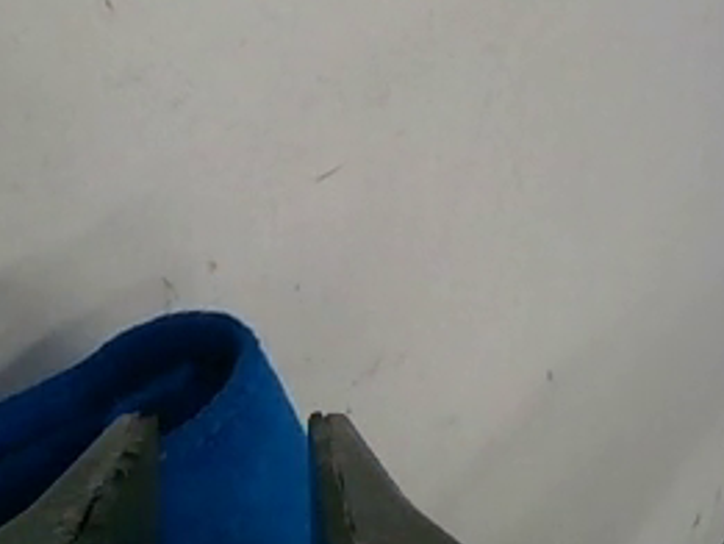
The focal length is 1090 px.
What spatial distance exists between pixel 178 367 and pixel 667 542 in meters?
0.33

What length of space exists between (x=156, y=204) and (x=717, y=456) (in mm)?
372

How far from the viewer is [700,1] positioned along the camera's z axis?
0.48 meters

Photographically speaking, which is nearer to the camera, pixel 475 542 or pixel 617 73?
pixel 475 542

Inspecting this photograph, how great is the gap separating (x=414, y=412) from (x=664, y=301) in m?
0.18

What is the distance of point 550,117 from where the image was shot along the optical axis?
0.38m

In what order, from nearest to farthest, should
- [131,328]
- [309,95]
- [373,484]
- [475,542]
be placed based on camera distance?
[373,484], [131,328], [309,95], [475,542]

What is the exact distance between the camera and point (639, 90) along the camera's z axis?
0.44m

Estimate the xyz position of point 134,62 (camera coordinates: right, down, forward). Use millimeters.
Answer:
(-50, -46, 235)

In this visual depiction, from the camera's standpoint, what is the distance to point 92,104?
22.8cm

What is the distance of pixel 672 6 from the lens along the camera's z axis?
45.6 centimetres

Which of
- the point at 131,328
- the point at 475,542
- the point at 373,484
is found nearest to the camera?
the point at 373,484

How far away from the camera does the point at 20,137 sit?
21.4 centimetres

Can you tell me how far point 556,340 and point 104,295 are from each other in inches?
8.08

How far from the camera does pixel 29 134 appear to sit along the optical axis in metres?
0.21

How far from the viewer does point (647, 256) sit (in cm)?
45.1

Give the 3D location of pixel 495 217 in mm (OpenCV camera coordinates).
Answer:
(43, -18, 356)

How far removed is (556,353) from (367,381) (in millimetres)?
110

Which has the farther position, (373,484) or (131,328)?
(131,328)

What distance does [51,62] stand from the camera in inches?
8.60

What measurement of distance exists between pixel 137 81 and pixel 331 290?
0.09m

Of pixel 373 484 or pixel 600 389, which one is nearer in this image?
pixel 373 484

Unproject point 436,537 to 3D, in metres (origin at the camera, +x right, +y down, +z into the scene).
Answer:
(0.007, 0.024, 0.100)
